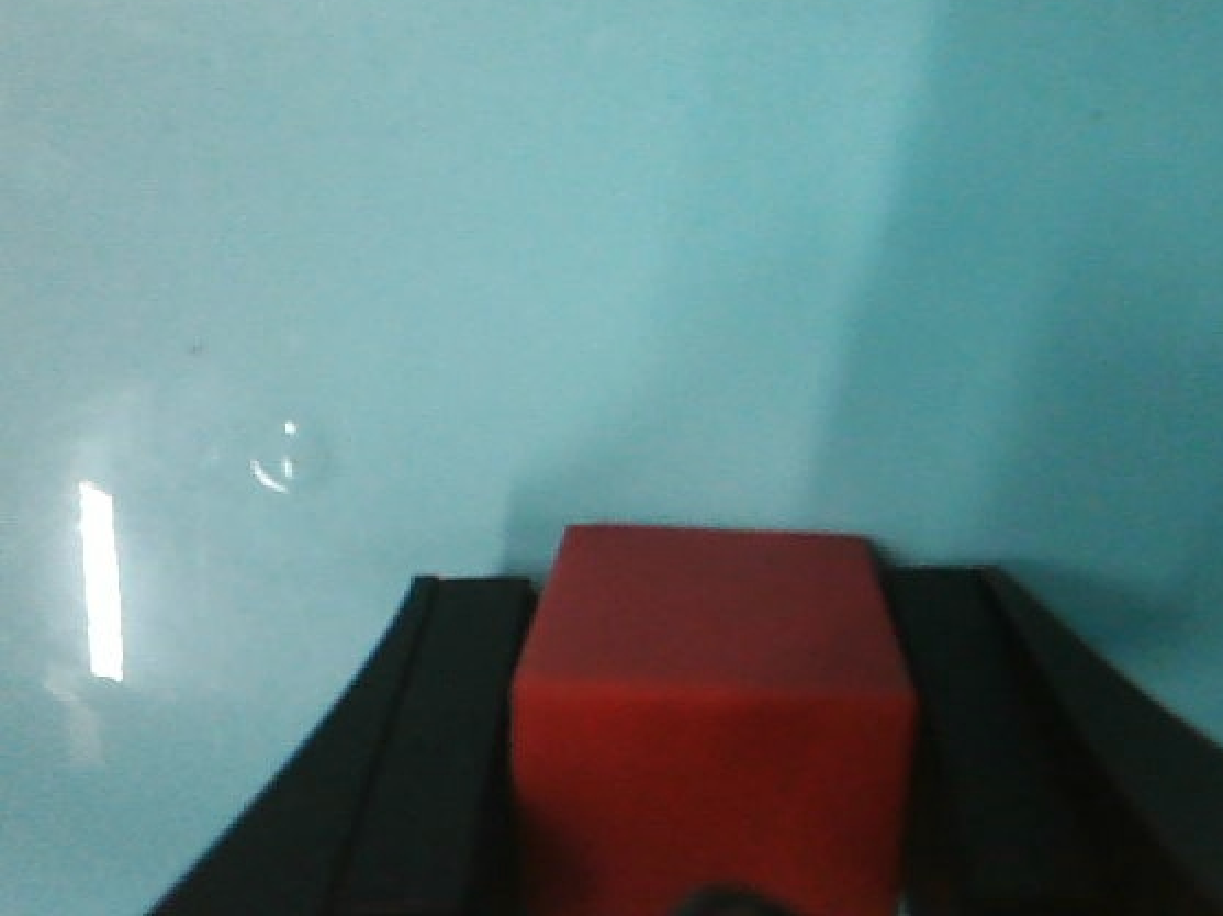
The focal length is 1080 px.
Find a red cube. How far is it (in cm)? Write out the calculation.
Location: (714, 706)
Edges: (512, 720), (916, 720)
Size in pixels = 916 - 512 = 404 px
Actual size: about 3.3 cm
Depth = focal length * actual size / size in pixels = 1080 * 3.3 / 404 = 8.8 cm
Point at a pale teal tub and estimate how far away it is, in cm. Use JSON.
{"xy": [552, 192], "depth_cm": 12.4}
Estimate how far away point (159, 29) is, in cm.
12.3
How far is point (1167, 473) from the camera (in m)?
0.127
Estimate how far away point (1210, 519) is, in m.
0.128
